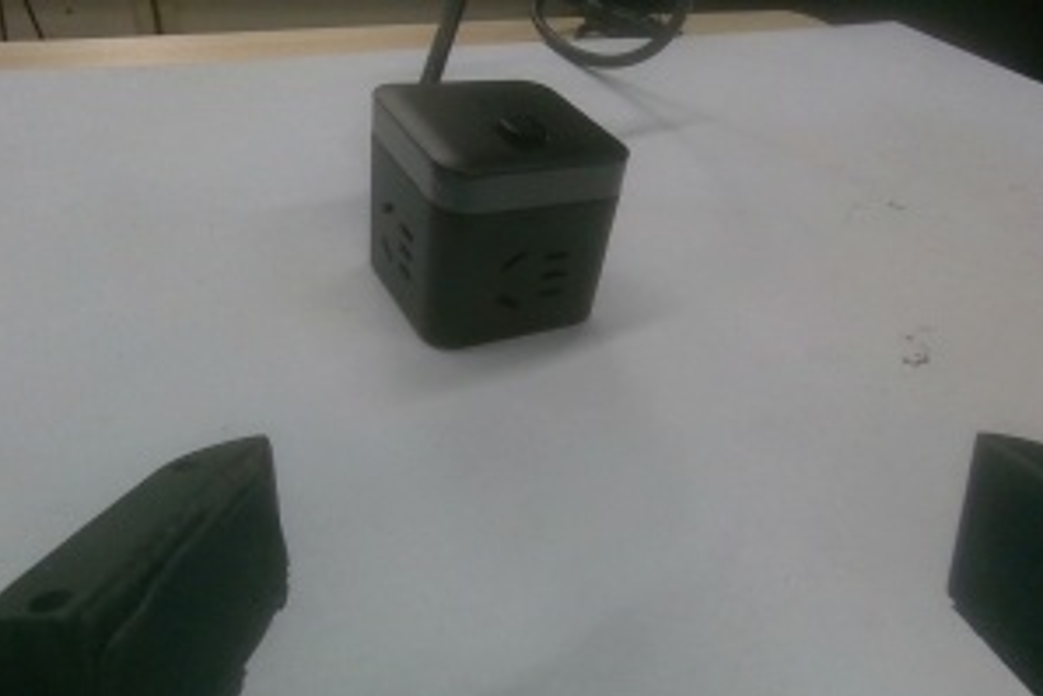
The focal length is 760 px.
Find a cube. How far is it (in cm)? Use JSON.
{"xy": [495, 208], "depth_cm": 19.9}
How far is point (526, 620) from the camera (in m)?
0.164
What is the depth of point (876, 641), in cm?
17.6
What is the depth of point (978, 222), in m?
0.363
